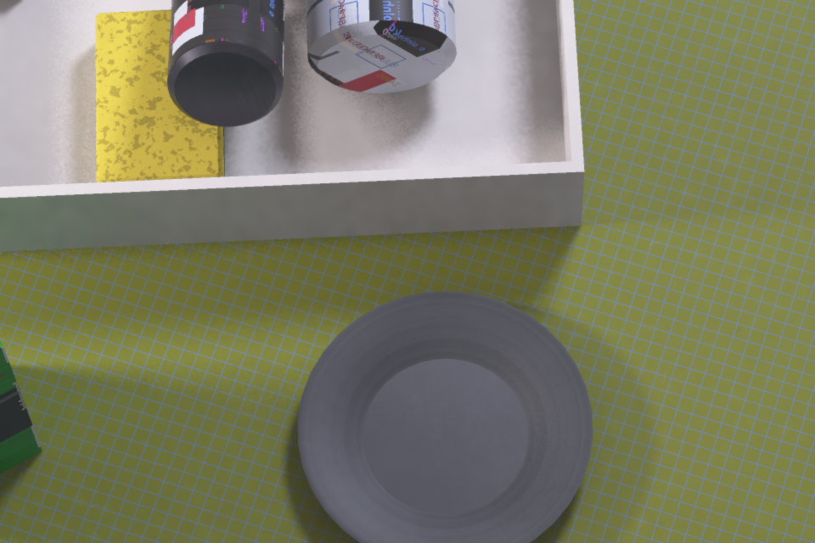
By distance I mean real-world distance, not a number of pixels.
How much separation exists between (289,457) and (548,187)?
21.5 centimetres

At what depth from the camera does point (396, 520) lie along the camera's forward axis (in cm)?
184.4

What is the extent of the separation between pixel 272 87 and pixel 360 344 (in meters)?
0.157

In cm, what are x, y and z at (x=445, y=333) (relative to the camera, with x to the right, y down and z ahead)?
(2.2, 3.6, 188.9)

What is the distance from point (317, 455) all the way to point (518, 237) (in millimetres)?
184

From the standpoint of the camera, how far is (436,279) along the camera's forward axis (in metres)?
1.914

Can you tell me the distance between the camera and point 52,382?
6.215 feet

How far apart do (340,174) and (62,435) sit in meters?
0.221

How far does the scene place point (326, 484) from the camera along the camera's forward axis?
72.75 inches

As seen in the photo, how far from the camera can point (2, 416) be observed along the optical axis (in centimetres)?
180.5

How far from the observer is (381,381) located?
1884 mm

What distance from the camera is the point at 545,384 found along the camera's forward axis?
1.873 meters

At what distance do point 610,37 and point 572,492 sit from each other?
0.985ft

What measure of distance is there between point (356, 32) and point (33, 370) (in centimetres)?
27.2

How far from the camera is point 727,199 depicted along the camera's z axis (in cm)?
192.9

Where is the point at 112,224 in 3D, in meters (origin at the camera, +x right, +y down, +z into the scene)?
(-0.172, -0.027, 1.899)

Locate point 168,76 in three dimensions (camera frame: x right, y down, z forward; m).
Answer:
(-0.136, -0.111, 1.853)

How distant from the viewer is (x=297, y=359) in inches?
74.64
